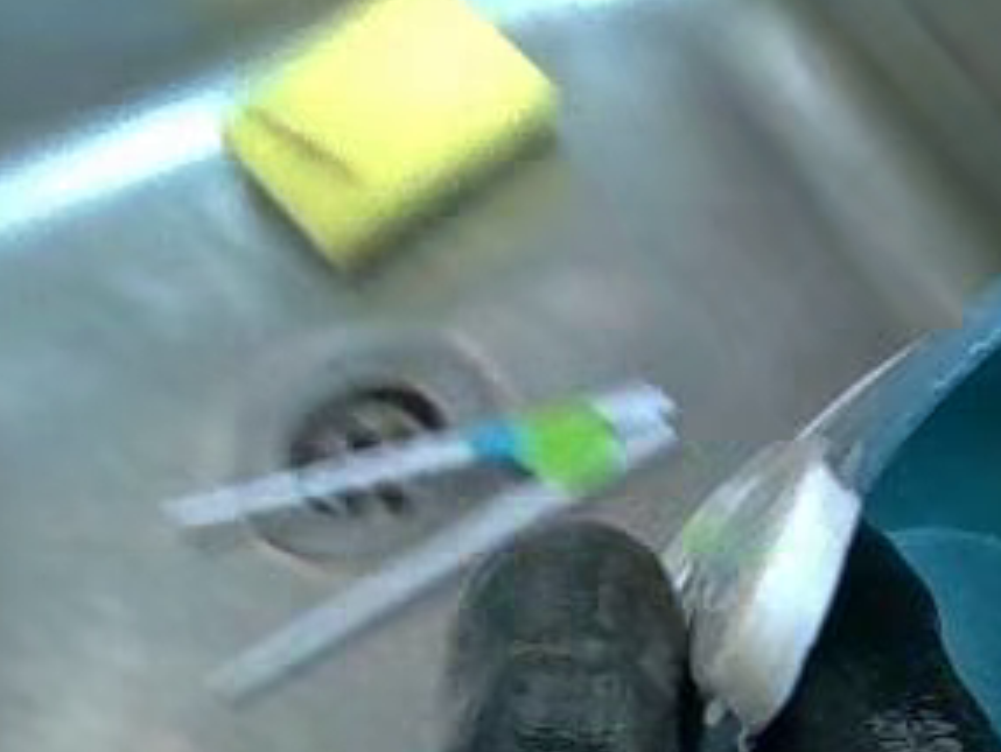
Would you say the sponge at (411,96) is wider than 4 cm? Yes.
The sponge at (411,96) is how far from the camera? Roughly 45.6 cm from the viewpoint.
